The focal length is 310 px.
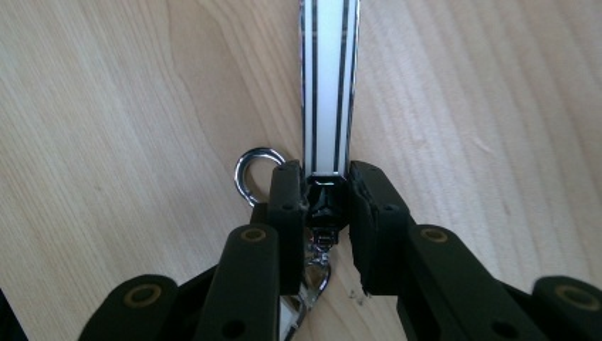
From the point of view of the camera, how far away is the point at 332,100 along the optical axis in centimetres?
8.4

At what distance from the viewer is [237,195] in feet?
0.396

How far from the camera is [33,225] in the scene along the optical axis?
5.08 inches

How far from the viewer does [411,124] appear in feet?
0.368

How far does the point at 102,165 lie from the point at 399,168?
117 mm

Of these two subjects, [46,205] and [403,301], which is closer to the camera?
[403,301]

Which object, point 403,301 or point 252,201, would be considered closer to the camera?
point 403,301

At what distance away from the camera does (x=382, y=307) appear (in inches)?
4.81

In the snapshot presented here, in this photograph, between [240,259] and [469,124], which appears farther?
[469,124]

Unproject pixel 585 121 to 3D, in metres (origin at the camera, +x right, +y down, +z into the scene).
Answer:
(0.100, -0.017, 0.107)

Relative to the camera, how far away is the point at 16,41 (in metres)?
0.120

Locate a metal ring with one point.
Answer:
(253,174)

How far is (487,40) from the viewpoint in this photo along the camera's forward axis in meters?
0.106

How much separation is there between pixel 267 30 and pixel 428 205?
0.088 metres

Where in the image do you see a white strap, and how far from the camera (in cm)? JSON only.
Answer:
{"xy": [327, 78], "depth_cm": 8.1}

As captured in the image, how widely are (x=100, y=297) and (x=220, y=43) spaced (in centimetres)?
11.7

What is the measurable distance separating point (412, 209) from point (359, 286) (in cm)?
3.7

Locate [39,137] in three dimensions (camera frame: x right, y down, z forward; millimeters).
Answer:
(-106, -13, 124)

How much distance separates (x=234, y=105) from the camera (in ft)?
0.382
